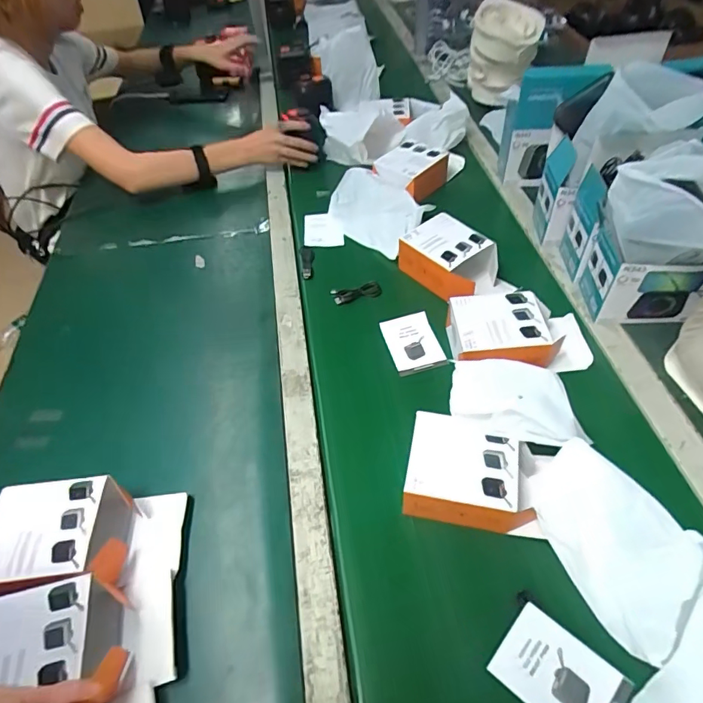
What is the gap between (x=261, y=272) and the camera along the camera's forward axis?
0.821m

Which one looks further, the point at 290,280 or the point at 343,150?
the point at 343,150

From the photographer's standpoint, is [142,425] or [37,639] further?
[142,425]

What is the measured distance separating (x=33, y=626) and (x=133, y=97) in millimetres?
1258

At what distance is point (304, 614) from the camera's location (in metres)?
0.466

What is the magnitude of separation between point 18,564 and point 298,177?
0.804 meters

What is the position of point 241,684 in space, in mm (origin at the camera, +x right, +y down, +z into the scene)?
(-101, 307, 437)

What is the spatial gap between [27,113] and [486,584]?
111.2 centimetres

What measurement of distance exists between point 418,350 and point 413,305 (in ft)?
0.282

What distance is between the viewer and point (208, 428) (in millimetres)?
609

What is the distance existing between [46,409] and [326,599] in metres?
0.466

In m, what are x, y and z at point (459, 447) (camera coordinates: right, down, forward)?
(0.116, 0.103, 0.508)

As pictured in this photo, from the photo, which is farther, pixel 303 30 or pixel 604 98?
pixel 303 30

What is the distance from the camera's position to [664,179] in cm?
54.5

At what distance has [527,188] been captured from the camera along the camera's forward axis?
0.882 m

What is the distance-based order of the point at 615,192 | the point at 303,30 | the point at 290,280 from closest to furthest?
the point at 615,192, the point at 290,280, the point at 303,30

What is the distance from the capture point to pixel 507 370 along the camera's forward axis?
1.653 feet

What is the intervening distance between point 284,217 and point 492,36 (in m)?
0.597

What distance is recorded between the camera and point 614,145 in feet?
2.077

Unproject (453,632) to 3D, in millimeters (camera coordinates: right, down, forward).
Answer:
(102, 281, 475)

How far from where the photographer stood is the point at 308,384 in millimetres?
649

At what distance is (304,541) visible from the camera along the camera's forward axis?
51.3 centimetres

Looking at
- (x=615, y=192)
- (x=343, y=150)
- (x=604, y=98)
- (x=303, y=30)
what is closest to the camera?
(x=615, y=192)
